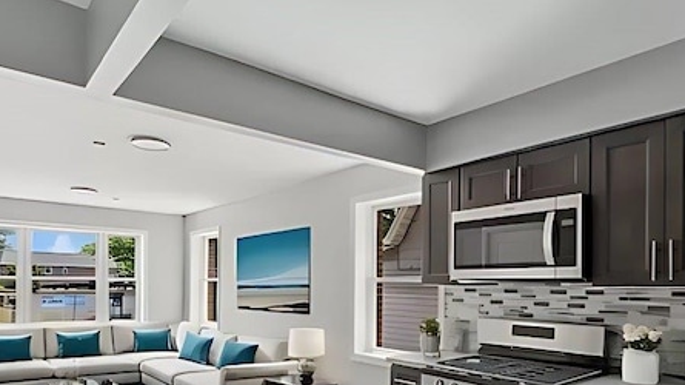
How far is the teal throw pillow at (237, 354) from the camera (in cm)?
463.3
